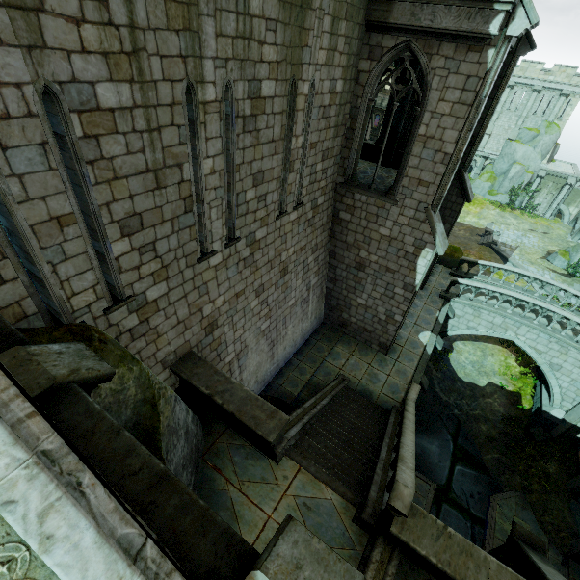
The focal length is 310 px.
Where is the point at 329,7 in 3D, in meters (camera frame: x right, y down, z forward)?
(0.97, -6.85, 7.51)

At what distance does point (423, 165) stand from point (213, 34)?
7.52 metres

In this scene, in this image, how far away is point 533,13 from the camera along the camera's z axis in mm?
7282

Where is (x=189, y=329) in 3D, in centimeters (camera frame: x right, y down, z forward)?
(-258, 100, 793)

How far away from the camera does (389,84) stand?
9.81 meters

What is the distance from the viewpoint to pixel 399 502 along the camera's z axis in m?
5.46

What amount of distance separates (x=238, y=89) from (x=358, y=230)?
7.66 metres

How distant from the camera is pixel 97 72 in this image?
4169 mm

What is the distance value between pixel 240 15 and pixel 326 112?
169 inches

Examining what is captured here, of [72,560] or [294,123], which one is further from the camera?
[294,123]

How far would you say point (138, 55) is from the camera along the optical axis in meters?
4.49

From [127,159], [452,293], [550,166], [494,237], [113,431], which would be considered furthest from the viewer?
[550,166]

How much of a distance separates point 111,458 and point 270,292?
8515 millimetres

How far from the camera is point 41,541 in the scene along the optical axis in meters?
1.27

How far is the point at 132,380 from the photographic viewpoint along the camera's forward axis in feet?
15.1

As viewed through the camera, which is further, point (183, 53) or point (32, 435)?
point (183, 53)

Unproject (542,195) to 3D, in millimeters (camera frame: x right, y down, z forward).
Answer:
(35910, -13463, 43316)

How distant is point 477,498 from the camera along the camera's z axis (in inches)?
648

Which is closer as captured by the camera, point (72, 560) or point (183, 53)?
point (72, 560)

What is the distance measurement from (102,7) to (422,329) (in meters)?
17.1

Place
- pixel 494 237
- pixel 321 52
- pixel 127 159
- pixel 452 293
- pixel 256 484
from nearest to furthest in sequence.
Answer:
1. pixel 127 159
2. pixel 256 484
3. pixel 321 52
4. pixel 452 293
5. pixel 494 237

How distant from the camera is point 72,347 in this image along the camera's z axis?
323cm

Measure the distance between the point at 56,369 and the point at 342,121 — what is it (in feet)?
35.4
